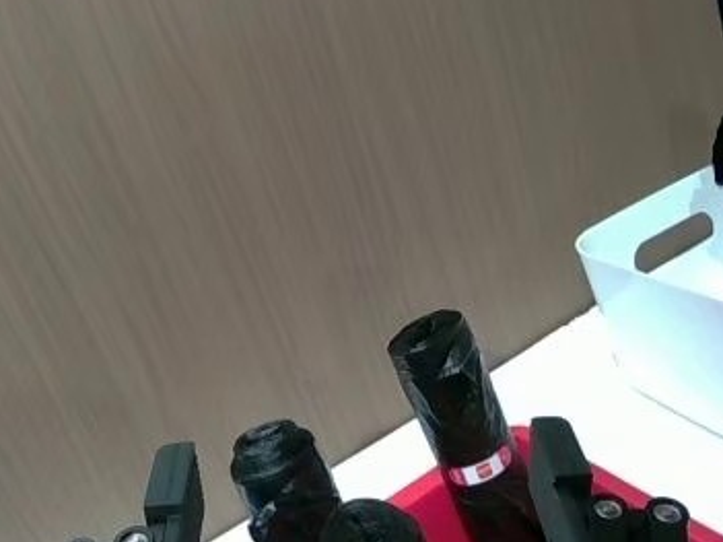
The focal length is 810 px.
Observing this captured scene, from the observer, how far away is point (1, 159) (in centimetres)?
47.1

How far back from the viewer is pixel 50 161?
484 mm

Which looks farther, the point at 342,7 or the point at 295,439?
the point at 342,7

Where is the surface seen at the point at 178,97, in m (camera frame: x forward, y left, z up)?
(0.512, 0.118, 0.112)

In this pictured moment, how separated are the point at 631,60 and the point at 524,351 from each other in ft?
0.86

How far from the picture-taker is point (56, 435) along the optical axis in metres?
0.52

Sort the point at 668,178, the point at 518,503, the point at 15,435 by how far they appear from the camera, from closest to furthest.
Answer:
the point at 518,503, the point at 15,435, the point at 668,178

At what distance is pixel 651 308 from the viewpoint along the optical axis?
520 mm

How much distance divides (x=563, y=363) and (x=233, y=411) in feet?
0.86

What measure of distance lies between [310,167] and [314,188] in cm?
1.5

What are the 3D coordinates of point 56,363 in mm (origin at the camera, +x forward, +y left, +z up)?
(513, 193, -58)

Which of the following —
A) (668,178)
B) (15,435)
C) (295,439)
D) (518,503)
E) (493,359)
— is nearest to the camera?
(295,439)

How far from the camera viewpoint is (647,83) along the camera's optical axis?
69.8 cm

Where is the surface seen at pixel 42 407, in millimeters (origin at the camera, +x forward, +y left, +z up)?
(514, 202, -85)

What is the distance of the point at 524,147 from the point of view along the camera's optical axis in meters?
0.65

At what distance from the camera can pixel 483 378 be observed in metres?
0.41

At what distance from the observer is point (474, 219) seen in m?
0.64

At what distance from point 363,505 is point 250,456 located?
3.41 inches

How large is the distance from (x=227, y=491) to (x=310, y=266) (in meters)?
0.17

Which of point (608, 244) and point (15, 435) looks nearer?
point (15, 435)

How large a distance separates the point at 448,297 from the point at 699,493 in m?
0.23

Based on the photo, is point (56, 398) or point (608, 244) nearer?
point (56, 398)

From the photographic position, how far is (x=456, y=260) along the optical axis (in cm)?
64.3
